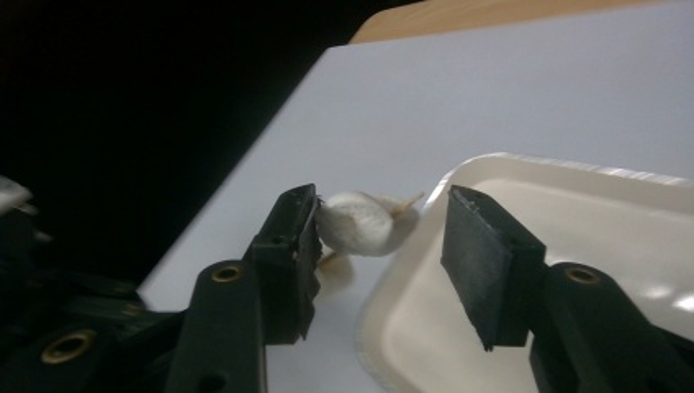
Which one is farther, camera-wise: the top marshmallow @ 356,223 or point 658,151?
point 658,151
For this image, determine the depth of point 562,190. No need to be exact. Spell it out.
twenty centimetres
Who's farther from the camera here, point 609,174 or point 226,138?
point 226,138
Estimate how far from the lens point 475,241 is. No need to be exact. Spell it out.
nine centimetres
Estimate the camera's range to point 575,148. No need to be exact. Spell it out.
twenty-one centimetres
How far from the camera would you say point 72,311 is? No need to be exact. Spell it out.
seventeen centimetres
